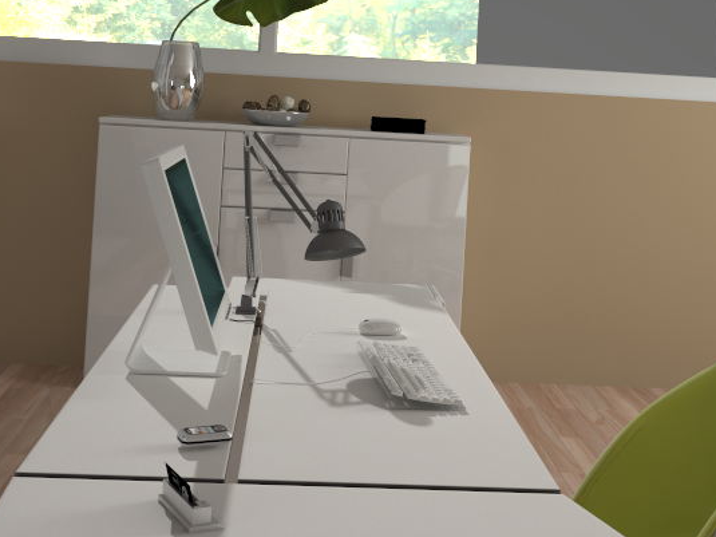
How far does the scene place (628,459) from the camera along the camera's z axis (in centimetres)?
230

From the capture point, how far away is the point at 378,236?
16.1 ft

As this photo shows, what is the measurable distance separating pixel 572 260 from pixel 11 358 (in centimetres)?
249

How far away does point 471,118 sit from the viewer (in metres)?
5.22

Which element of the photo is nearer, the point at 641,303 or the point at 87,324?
the point at 87,324

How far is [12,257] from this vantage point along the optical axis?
206 inches

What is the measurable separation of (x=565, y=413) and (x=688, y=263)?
38.6 inches

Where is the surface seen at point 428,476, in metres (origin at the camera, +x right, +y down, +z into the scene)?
(0.11, 0.31, 1.87)

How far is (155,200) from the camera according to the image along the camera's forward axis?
2197 mm

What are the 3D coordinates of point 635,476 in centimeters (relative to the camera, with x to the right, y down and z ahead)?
(52, 39, 231)

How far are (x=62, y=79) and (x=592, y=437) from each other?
266cm

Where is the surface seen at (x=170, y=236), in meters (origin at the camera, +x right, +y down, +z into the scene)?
(-0.35, -0.06, 2.21)

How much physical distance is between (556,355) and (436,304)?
2.23 m

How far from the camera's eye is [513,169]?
17.3 feet

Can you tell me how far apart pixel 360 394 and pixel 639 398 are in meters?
3.19

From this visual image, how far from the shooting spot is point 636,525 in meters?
2.33

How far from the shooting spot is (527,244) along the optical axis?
5.32m

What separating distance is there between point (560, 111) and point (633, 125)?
1.12 feet

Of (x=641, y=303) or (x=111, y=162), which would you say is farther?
(x=641, y=303)

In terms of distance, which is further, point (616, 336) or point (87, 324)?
point (616, 336)

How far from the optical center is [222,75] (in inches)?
202
